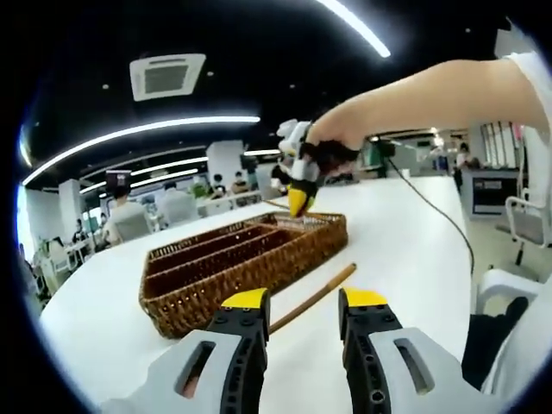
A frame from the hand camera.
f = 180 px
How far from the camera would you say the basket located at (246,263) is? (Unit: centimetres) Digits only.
19.2
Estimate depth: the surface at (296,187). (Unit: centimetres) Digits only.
30.5
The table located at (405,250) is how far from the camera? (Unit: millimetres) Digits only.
246
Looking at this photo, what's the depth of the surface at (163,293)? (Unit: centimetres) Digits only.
18.7
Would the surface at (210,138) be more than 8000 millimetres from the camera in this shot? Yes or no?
No.
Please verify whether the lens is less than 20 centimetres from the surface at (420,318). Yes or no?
Yes.
